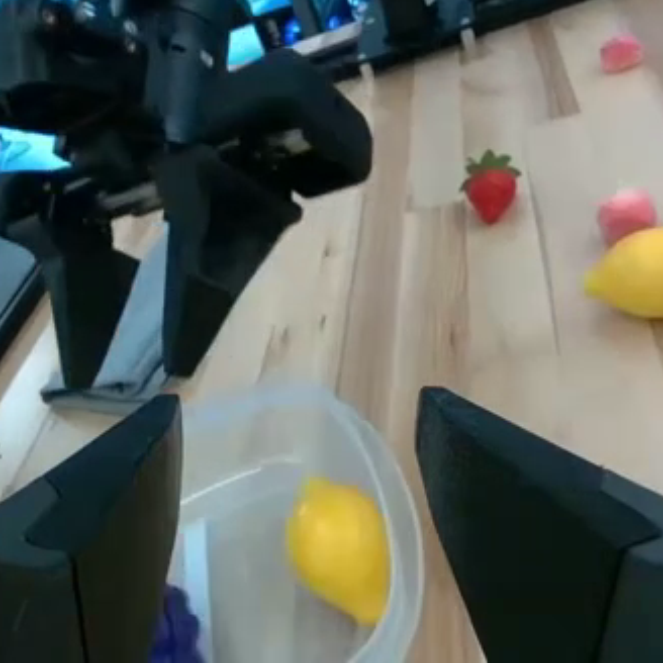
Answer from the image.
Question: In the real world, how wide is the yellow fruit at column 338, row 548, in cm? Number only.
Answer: 4.2

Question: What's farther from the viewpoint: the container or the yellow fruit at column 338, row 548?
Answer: container

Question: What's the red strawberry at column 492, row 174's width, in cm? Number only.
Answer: 3.5

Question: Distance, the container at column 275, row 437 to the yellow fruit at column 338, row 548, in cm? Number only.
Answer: 11.9

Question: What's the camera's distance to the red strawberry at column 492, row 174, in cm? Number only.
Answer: 43.4

